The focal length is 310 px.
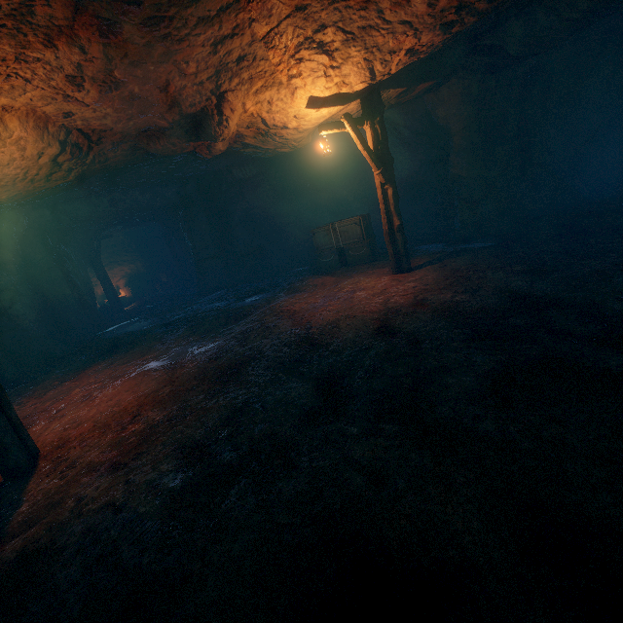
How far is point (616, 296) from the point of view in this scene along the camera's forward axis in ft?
14.1

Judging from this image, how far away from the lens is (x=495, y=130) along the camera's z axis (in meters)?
10.1

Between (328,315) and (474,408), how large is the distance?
4.11 metres

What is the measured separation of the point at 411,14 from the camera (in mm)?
5133

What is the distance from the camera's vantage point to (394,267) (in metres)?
8.93

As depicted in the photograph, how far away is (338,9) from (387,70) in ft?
6.62

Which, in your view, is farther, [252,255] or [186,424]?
[252,255]

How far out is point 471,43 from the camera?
785cm

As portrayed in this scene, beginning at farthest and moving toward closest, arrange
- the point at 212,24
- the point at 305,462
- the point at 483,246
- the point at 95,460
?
the point at 483,246, the point at 212,24, the point at 95,460, the point at 305,462

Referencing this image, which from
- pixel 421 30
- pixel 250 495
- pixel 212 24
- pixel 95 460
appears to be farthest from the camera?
pixel 421 30

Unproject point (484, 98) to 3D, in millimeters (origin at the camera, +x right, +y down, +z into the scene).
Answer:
(5248, -6460, 9461)

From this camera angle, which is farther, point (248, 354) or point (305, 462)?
point (248, 354)

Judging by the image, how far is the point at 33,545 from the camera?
2875 millimetres

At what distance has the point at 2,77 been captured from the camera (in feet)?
15.0

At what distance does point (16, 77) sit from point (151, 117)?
2365 mm

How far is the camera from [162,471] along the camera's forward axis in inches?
136

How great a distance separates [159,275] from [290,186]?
1293 cm

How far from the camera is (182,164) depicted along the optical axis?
11453 mm

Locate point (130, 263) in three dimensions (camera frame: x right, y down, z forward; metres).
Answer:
(-12.55, -3.35, 21.66)

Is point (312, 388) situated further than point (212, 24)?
No

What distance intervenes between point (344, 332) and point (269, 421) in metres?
2.58

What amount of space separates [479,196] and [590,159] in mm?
6902

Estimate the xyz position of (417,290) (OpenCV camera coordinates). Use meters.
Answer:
(2.42, -0.48, 7.13)
